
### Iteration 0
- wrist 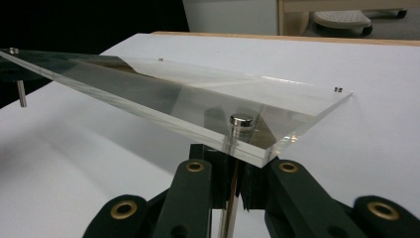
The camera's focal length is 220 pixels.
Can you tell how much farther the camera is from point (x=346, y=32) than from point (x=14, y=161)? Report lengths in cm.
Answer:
125.6cm
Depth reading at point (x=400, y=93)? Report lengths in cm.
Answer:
22.7cm
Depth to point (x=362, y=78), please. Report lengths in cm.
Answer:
25.8cm
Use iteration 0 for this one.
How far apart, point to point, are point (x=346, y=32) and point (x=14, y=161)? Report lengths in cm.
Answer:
190.0cm

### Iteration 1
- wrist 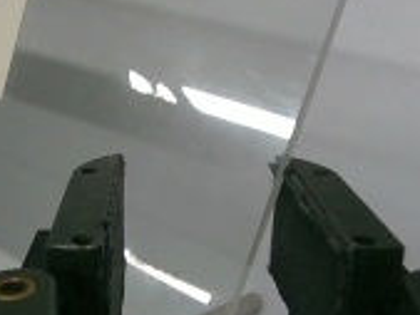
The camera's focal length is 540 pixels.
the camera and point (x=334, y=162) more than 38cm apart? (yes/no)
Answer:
no
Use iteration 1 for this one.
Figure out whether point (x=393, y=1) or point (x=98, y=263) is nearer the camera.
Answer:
point (x=98, y=263)
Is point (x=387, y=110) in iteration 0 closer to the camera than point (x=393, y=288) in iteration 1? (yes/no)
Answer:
no
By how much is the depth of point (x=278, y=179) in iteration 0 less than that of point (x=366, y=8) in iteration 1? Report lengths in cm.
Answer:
18.6cm
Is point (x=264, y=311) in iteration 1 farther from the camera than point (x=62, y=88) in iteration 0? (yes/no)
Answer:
no
